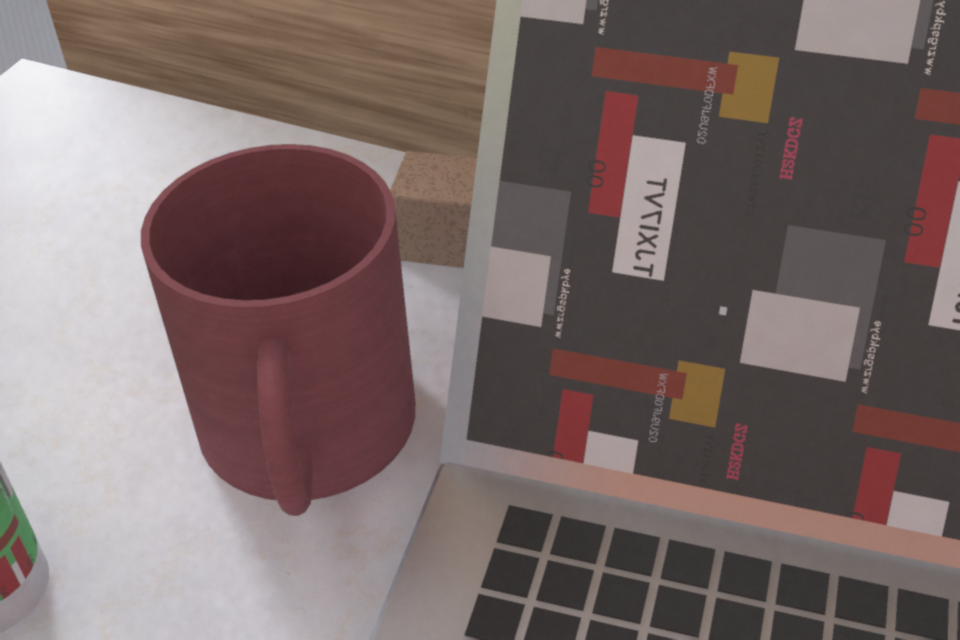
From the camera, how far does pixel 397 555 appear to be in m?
0.44

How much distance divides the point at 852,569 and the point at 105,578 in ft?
0.85

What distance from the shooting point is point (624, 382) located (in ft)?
1.42

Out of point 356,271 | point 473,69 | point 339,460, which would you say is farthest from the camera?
point 473,69

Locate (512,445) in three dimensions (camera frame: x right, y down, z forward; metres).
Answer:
(0.012, 0.045, 0.447)

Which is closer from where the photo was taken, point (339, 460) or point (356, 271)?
point (356, 271)

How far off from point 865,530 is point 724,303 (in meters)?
0.09

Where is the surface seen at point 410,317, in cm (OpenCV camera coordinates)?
(-3.0, -0.1, 52.8)

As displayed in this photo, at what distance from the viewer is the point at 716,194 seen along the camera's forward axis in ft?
1.35

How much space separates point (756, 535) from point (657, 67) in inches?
6.40

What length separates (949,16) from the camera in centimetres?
38.4

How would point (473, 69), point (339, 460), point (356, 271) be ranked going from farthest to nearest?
point (473, 69) > point (339, 460) > point (356, 271)

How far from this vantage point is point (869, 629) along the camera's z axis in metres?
0.40

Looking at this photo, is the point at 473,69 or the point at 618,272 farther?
the point at 473,69

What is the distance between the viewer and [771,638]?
0.40 m

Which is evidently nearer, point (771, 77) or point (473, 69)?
point (771, 77)

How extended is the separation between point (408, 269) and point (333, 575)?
0.16 meters

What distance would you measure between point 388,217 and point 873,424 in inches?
6.93

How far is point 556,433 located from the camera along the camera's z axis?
0.44 metres

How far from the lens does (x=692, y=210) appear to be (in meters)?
0.41

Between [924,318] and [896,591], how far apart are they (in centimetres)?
9.0

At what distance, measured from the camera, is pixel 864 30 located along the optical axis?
391 millimetres

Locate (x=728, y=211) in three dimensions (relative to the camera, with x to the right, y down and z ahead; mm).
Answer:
(83, -36, 412)
